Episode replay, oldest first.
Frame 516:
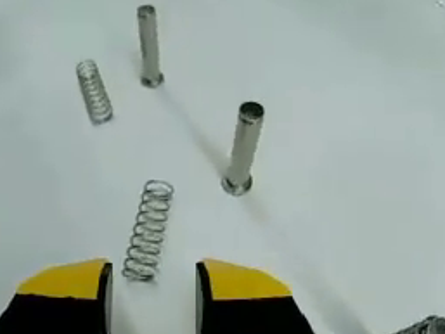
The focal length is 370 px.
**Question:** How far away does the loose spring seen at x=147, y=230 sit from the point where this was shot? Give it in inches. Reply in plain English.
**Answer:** About 7.3 inches.

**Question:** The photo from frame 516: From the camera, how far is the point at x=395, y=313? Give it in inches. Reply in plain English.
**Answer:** 6.5 inches or so.

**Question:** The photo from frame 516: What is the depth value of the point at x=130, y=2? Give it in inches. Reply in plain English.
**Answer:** Close to 12.4 inches.

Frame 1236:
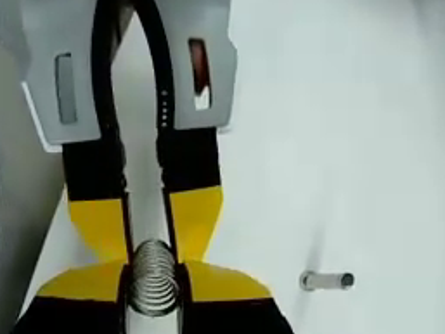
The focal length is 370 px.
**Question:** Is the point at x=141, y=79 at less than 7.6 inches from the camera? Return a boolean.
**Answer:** False

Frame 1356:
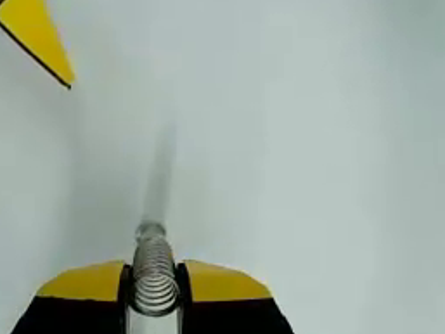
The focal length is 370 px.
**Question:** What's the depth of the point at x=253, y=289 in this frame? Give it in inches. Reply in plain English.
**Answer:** Roughly 3.8 inches from the viewpoint.

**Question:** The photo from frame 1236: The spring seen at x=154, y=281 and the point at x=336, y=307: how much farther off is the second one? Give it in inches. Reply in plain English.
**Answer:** The point at x=336, y=307 is 6.4 inches farther back.

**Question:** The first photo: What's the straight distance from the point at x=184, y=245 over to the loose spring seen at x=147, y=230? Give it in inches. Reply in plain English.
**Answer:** 0.8 inches or so.

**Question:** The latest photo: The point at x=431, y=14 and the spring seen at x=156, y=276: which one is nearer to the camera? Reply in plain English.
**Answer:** The closer one is the spring seen at x=156, y=276.

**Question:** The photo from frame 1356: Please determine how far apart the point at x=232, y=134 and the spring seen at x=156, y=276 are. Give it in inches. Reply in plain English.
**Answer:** 5.1 inches or so.

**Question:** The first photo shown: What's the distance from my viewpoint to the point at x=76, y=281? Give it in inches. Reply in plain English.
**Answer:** Somewhere near 3.7 inches.

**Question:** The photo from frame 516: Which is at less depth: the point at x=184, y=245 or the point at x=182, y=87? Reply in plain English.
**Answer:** It looks like the point at x=184, y=245 is nearer.

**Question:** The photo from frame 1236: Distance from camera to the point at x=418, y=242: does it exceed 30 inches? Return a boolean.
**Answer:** False

